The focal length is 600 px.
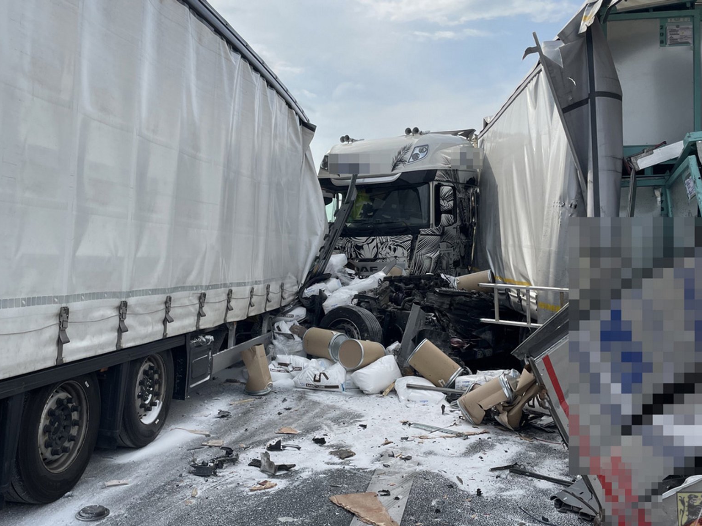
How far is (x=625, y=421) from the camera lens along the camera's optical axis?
2383 mm

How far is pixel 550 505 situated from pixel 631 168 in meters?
3.76

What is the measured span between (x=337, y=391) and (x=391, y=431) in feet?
5.90

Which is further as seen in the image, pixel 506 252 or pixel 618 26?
pixel 506 252

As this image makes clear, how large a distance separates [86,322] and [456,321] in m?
6.29

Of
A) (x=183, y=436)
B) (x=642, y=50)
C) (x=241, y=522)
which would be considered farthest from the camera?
(x=642, y=50)

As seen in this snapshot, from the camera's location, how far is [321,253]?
36.2 ft

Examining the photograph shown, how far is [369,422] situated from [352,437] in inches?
23.8

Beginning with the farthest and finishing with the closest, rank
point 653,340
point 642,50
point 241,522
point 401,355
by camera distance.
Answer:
point 401,355 > point 642,50 > point 241,522 > point 653,340

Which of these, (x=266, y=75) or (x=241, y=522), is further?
(x=266, y=75)

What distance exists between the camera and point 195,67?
5.66 meters

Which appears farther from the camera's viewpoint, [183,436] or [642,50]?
[642,50]

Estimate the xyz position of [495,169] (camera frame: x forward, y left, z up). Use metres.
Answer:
(10.38, -2.47, 1.60)

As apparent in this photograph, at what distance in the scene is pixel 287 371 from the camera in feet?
27.0

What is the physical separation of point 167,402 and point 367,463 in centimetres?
209

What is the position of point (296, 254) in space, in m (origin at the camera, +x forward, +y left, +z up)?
(10.08, 0.93, 0.14)

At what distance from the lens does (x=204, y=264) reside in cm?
604

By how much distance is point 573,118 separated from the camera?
630cm

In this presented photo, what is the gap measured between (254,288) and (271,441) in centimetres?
264

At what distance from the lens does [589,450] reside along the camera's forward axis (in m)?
2.44

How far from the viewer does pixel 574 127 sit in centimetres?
627

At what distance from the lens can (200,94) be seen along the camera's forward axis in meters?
5.76

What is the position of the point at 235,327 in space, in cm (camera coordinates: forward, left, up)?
(760, 148, -83)
